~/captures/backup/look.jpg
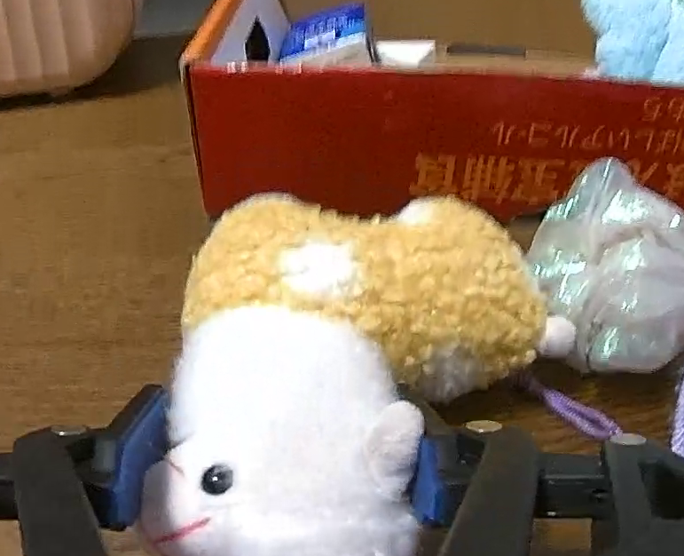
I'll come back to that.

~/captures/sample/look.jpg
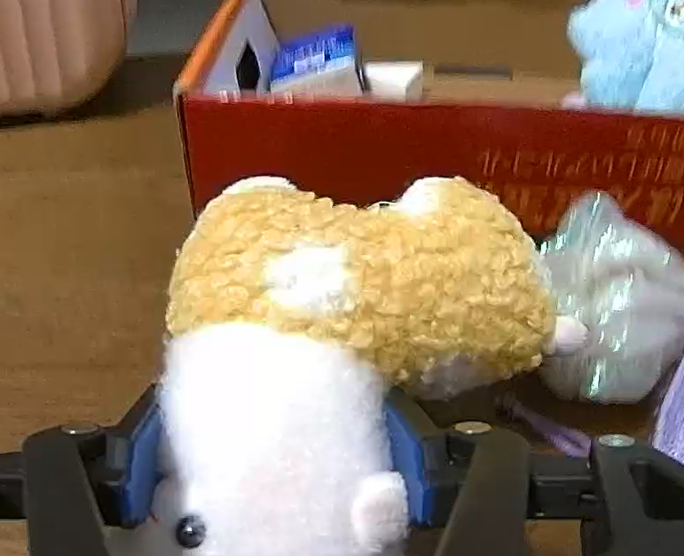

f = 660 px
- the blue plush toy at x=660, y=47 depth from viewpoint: 10.7 in
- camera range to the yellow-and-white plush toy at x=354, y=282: 5.7 in
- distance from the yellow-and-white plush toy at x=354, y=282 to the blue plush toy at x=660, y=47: 8.8 in
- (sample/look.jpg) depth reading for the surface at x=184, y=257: 6.1 in
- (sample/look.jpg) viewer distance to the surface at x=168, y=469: 4.8 in
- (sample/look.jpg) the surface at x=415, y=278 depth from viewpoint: 5.9 in
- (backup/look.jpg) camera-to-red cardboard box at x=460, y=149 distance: 10.0 in
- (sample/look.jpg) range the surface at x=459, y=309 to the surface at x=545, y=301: 1.1 in
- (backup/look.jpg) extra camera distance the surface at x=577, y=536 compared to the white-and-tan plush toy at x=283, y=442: 1.4 in
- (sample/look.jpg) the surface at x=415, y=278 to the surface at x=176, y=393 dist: 2.3 in
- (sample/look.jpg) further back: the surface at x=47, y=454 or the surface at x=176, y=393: the surface at x=176, y=393
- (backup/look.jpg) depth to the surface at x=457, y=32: 17.5 in
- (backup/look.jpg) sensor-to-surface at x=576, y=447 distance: 7.4 in
